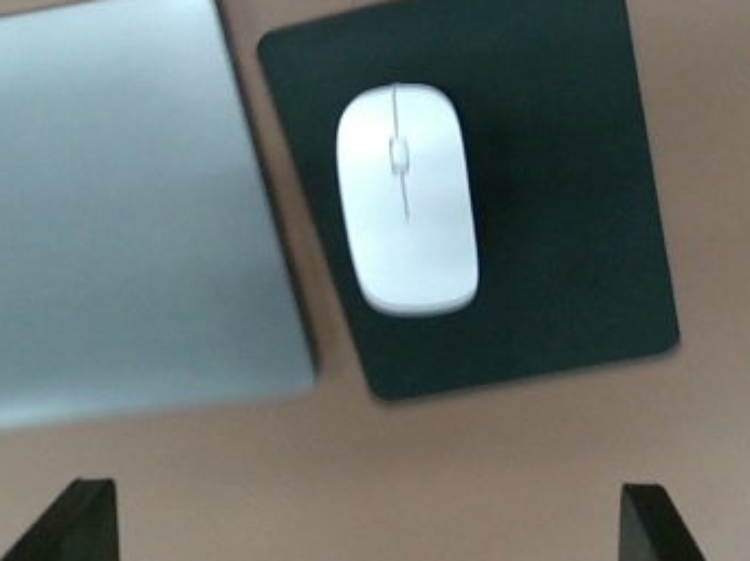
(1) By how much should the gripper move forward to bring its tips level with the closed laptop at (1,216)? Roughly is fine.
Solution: About 10 in
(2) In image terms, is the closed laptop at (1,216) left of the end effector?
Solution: Yes
